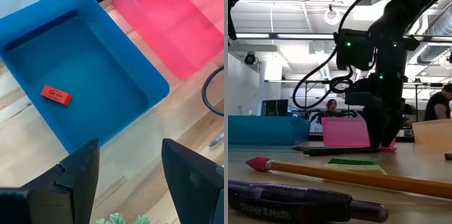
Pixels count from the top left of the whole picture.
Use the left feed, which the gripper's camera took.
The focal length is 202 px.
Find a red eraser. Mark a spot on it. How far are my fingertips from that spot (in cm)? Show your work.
Where the fingertips would meet: pixel (134, 149), depth ≈ 11.0 cm
Red eraser: pixel (56, 95), depth ≈ 34.8 cm
Ahead = object depth - fingertip depth = 34.8 - 11.0 = 23.8 cm
Right of the fingertips ≈ -11.2 cm
Down from the fingertips ≈ -5.1 cm
Distance = sqrt(ahead^2 + right^2 + down^2) = sqrt(23.8^2 + (-11.2)^2 + (-5.1)^2) = 26.8 cm
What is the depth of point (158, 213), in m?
0.327
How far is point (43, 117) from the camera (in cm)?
28.1
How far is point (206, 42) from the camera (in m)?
0.439
